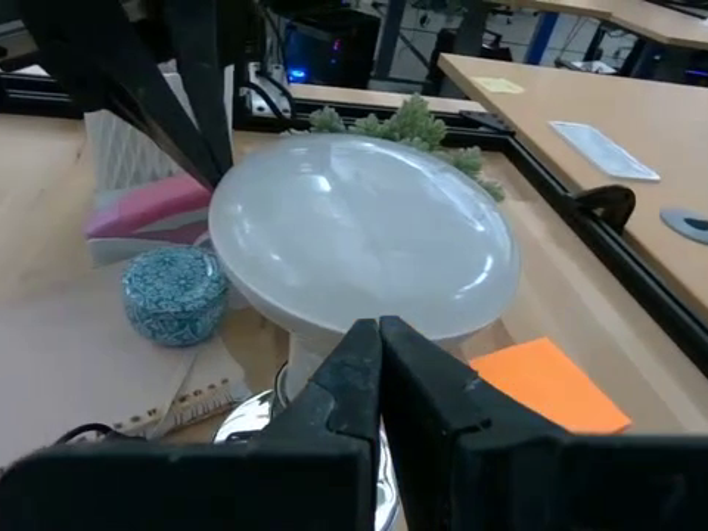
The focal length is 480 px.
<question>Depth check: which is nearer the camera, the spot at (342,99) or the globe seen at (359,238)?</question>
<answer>The globe seen at (359,238).</answer>
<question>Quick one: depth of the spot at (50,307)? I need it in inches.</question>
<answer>11.8 in.</answer>
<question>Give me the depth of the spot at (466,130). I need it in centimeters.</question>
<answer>61.9 cm.</answer>
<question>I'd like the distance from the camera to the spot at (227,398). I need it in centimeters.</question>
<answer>26.8 cm.</answer>
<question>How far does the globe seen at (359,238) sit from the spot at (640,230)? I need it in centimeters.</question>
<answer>50.9 cm.</answer>
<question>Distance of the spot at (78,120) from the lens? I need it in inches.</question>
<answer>20.0 in.</answer>
